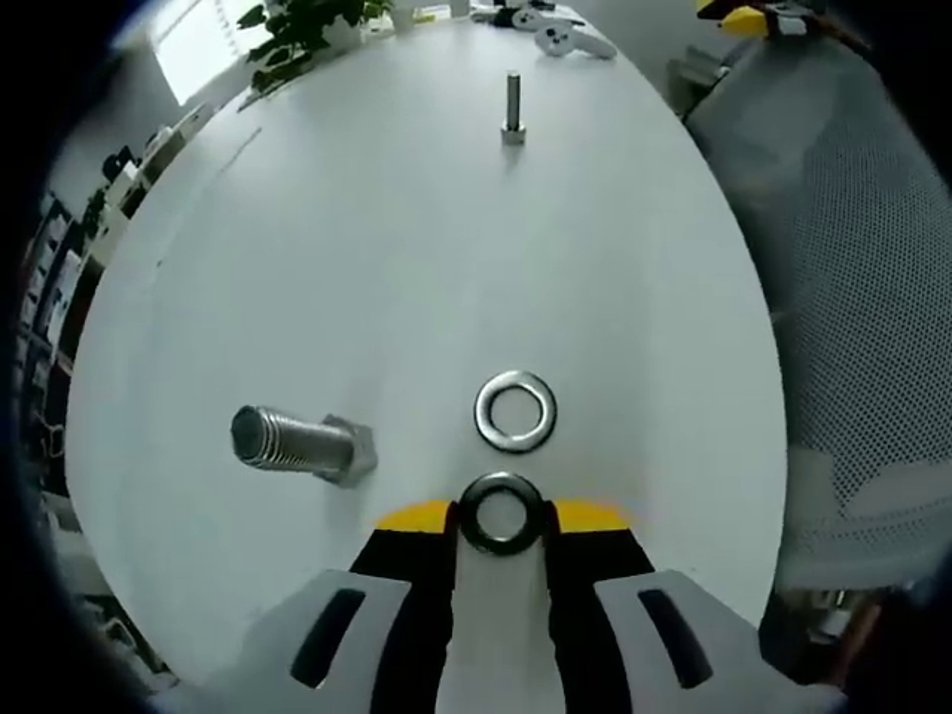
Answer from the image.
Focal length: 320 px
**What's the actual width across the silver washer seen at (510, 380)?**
3.5 centimetres.

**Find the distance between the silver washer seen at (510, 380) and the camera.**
14.2 centimetres.

